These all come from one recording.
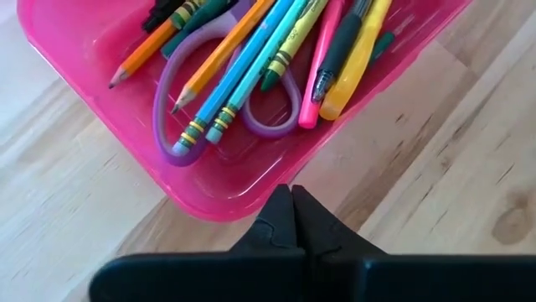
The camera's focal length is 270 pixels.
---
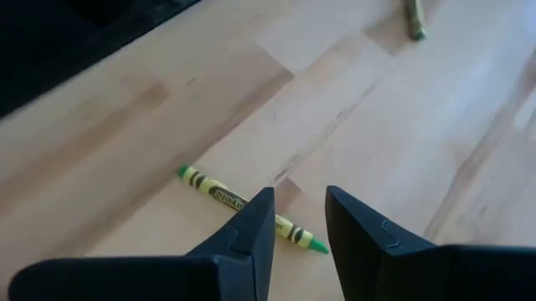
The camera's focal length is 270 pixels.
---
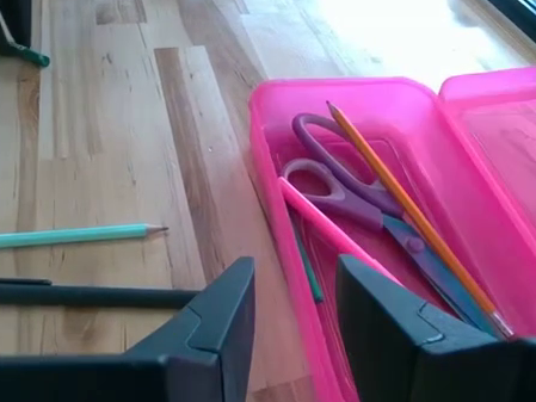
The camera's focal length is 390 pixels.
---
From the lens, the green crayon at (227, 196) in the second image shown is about 15 cm away.
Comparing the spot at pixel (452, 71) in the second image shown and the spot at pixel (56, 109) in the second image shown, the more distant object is the spot at pixel (452, 71) in the second image shown.
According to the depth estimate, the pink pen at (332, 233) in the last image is 23 cm from the camera.
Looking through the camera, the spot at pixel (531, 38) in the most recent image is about 44 cm away.
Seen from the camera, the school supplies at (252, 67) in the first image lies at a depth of 14 cm.
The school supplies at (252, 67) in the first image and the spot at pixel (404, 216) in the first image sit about 12 cm from each other.
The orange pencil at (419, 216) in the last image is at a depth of 24 cm.
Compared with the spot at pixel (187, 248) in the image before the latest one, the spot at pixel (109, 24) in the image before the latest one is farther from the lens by 4 cm.
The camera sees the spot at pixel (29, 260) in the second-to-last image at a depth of 13 cm.
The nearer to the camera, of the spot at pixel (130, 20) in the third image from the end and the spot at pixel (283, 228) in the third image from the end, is the spot at pixel (283, 228) in the third image from the end.
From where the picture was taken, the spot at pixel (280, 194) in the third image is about 21 cm away.
